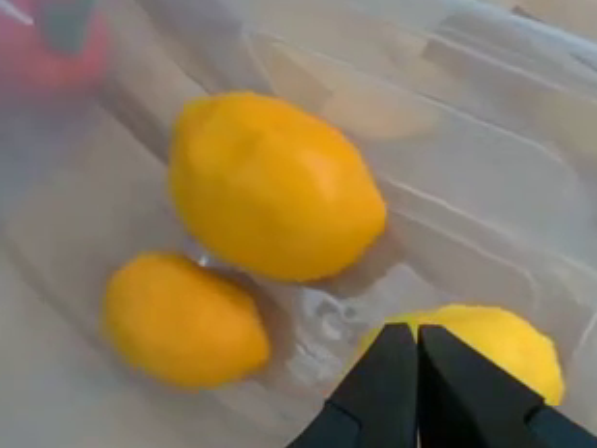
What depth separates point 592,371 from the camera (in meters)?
0.268

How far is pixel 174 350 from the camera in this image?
27.3cm

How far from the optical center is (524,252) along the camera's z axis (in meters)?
0.286

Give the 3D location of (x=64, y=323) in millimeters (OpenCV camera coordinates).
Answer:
(-124, 54, 349)

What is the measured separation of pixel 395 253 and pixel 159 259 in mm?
110

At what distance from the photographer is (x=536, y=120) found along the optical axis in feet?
0.968

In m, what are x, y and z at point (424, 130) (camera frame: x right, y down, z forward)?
(0.064, -0.047, 0.311)

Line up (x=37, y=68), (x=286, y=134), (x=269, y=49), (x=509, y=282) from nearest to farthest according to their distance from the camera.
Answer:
(x=286, y=134) < (x=509, y=282) < (x=269, y=49) < (x=37, y=68)

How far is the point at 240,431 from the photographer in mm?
309

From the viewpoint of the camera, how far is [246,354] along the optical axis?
27.7 cm

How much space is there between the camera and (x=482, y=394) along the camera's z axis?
7.4cm

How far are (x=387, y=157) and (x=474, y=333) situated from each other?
0.375 ft

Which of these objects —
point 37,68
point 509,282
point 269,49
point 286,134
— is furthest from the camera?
point 37,68

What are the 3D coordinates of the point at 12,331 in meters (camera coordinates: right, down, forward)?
(-0.155, 0.059, 0.358)

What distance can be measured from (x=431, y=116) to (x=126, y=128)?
0.169 meters

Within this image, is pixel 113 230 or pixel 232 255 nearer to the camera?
pixel 232 255

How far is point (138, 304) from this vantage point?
278 mm

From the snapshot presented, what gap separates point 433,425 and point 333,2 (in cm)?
29.3

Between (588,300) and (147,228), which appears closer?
(588,300)

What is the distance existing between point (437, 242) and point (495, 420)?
0.236 m

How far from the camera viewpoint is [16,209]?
372 millimetres

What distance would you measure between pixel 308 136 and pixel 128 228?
13.6 centimetres
